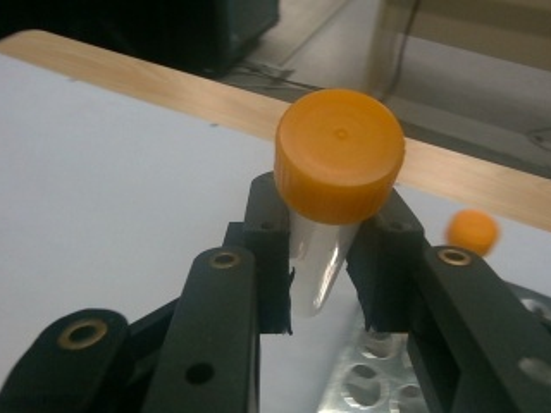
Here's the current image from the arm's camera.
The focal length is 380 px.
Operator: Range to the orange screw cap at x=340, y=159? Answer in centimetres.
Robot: Looks like 6.4 centimetres.
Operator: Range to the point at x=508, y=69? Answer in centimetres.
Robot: Looks like 190.3 centimetres.
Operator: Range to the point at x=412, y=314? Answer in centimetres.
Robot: Looks like 7.8 centimetres.
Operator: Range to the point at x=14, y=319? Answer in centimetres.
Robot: Looks like 26.5 centimetres.
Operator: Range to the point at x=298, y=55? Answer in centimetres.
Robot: Looks like 192.2 centimetres.
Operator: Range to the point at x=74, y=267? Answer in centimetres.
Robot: Looks like 29.1 centimetres.
